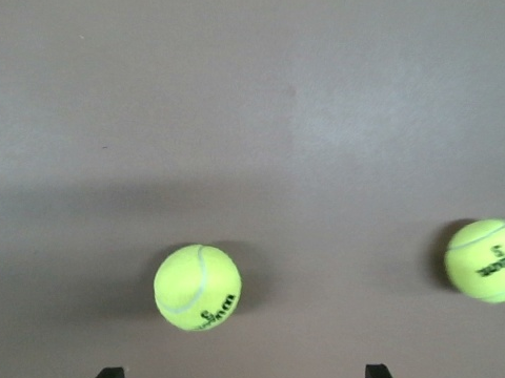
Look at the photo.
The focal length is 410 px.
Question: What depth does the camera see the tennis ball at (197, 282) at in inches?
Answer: Roughly 11.5in

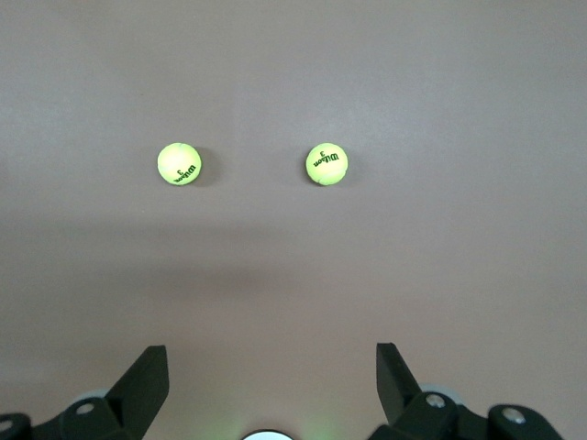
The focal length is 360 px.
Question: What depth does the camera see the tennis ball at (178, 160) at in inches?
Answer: Roughly 21.7in

